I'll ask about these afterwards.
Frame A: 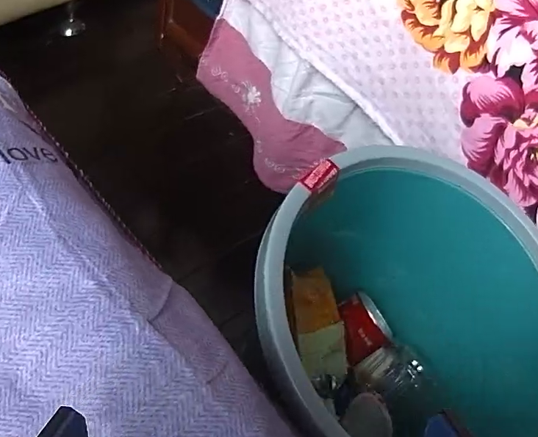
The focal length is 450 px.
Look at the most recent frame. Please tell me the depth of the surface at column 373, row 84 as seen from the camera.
418 millimetres
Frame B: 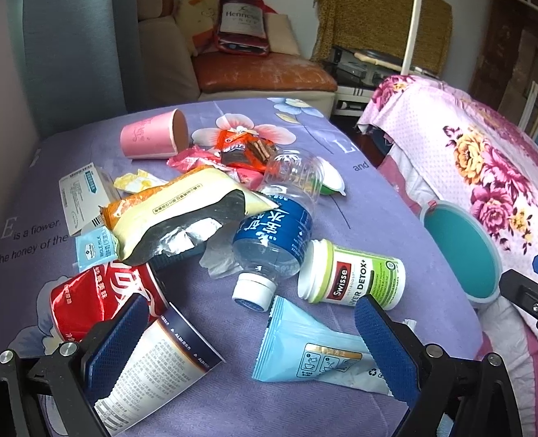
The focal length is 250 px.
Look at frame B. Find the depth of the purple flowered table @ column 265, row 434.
139 millimetres
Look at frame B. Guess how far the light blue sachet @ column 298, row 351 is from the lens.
168 millimetres
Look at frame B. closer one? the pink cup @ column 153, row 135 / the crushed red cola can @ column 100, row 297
the crushed red cola can
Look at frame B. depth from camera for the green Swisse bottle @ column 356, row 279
191 millimetres
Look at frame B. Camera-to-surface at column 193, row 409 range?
145 millimetres
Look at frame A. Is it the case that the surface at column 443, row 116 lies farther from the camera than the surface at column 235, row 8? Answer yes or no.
no
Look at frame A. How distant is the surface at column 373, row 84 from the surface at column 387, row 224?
149 millimetres
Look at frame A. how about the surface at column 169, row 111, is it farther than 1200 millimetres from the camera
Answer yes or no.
no
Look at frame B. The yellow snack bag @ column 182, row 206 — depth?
186 millimetres
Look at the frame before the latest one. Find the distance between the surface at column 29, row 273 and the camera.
142 millimetres
